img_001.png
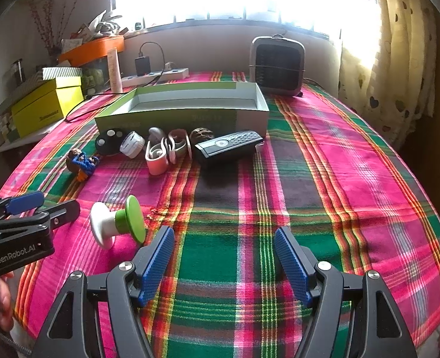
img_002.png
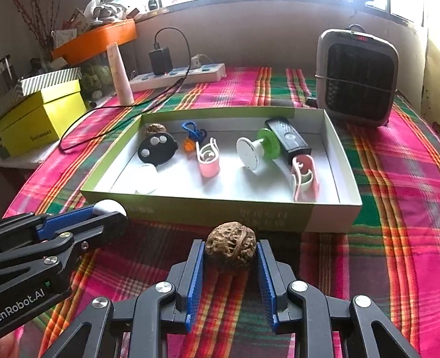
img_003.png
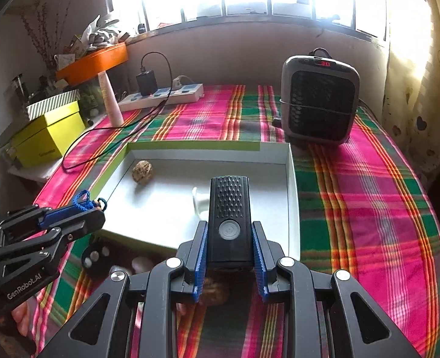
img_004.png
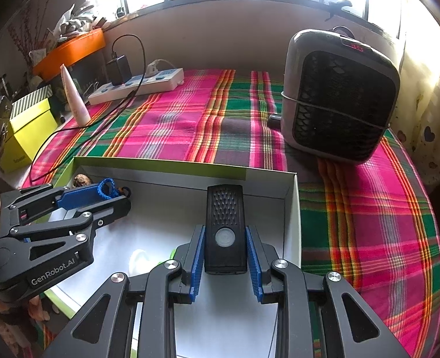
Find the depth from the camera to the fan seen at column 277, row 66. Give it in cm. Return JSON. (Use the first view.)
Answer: {"value_cm": 31.6}
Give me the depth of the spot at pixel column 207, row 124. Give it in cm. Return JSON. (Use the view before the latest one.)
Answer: {"value_cm": 33.5}
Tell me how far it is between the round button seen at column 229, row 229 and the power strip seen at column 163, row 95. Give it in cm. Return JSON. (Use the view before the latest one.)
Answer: {"value_cm": 43.9}
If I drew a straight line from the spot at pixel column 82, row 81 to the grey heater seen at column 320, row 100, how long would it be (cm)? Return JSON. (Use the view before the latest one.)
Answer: {"value_cm": 65.1}
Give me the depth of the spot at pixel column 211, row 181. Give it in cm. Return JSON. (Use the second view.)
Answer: {"value_cm": 20.8}
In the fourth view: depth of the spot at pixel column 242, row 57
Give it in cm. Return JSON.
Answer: {"value_cm": 39.7}
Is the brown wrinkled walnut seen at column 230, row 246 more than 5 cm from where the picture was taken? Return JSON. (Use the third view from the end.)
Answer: {"value": true}
